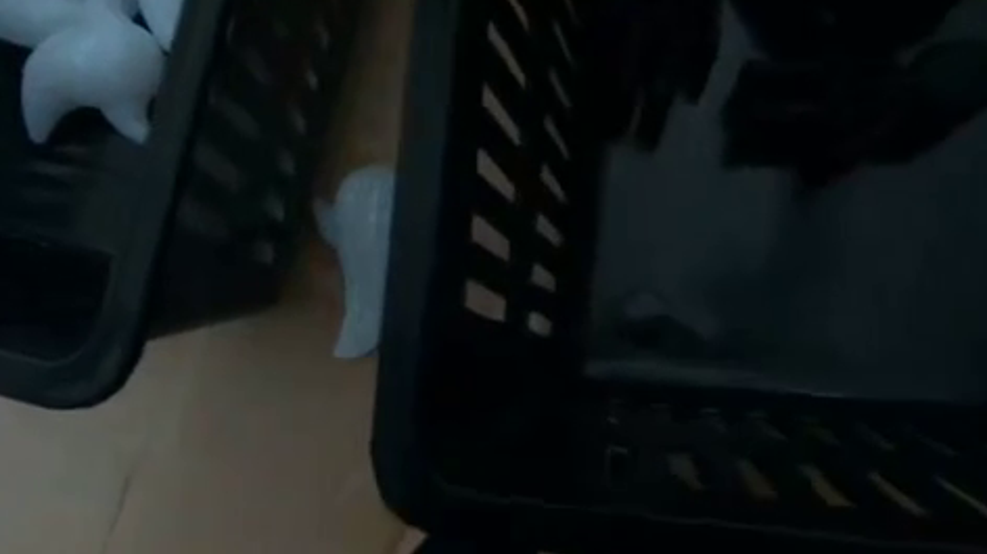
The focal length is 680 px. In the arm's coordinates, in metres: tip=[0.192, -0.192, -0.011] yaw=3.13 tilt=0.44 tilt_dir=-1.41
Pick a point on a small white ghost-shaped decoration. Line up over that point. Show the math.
Small white ghost-shaped decoration: pixel (358, 220)
Where the gripper would land: (577, 473)
Error right in the picture ≈ -0.034 m
Error up in the picture ≈ 0.041 m
Picture right, in the arm's axes = (cos(yaw), sin(yaw)) = (cos(3.13), sin(3.13)) = (-1.000, 0.012)
Picture up, in the arm's axes = (-sin(yaw), cos(yaw)) = (-0.012, -1.000)
Move = error right × picture right + error up × picture up = -0.034 × (-1.000, 0.012) + 0.041 × (-0.012, -1.000) = (0.034, -0.041) m
New position = tip + move = (0.192, -0.192) + (0.034, -0.041) = (0.226, -0.233) m
Distance to move = √(0.034² + (-0.041)²) = 0.053 m
Lined up before the move (within 0.02 m)? 0.053 ≥ 0.02, so no
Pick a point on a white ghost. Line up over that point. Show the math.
White ghost: pixel (5, 5)
Where the gripper would land: (577, 473)
Error right in the picture ≈ -0.100 m
Error up in the picture ≈ 0.082 m
Picture right, in the arm's axes = (cos(yaw), sin(yaw)) = (cos(3.13), sin(3.13)) = (-1.000, 0.012)
Picture up, in the arm's axes = (-sin(yaw), cos(yaw)) = (-0.012, -1.000)
Move = error right × picture right + error up × picture up = -0.100 × (-1.000, 0.012) + 0.082 × (-0.012, -1.000) = (0.099, -0.083) m
New position = tip + move = (0.192, -0.192) + (0.099, -0.083) = (0.291, -0.275) m
Distance to move = √(0.099² + (-0.083)²) = 0.129 m
Lined up before the move (within 0.02 m)? 0.129 ≥ 0.02, so no
